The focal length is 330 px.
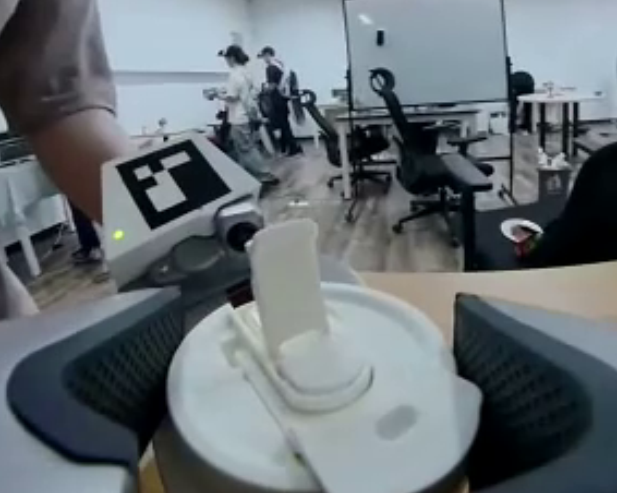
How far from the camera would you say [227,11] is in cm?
471.4

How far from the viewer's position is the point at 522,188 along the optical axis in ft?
8.636

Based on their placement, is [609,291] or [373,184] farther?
[373,184]

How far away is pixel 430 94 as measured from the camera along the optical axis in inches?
86.11

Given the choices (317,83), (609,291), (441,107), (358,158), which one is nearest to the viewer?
(609,291)

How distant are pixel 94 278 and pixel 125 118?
7.230 ft

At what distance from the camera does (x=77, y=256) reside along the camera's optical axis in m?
2.385

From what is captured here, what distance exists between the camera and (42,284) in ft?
6.718

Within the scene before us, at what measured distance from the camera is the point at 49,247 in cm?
255.5

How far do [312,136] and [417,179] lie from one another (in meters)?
3.959

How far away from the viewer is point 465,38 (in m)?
1.900

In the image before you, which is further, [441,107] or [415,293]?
[441,107]

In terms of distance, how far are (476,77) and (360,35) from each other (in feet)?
3.103

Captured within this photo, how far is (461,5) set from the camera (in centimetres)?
178.9

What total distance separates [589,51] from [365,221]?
548.4 cm

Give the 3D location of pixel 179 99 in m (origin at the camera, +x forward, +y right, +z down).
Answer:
(4.180, -1.876, -2.004)

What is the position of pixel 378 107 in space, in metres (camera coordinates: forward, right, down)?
(2.373, 0.554, -1.064)
